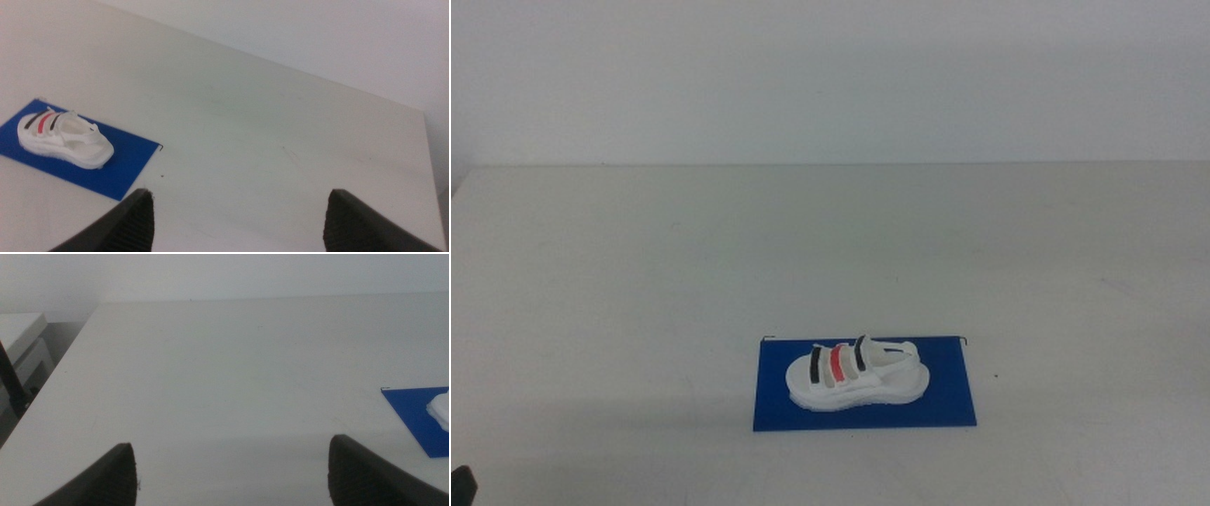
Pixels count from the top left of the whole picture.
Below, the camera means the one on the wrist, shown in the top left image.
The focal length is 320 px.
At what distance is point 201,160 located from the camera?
1.431ft

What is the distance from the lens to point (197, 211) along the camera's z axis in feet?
1.236

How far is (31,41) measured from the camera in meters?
0.561

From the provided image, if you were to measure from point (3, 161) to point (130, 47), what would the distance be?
0.965 feet

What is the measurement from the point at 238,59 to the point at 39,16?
0.397 m

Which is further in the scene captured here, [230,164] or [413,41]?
[413,41]

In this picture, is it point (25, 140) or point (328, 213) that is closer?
point (328, 213)

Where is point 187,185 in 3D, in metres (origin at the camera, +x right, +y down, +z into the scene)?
(-0.047, 0.077, 0.402)

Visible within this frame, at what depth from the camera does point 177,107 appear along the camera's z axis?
504mm

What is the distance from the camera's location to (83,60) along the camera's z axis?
1.784ft

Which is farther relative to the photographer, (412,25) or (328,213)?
(412,25)

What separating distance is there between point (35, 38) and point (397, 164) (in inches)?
25.38

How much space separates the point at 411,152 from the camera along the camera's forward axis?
51.6cm

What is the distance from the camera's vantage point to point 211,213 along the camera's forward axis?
1.244 feet

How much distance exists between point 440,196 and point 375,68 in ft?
1.119

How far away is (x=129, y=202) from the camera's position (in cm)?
10.0

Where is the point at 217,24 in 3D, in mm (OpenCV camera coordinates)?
(-15, -202, 633)
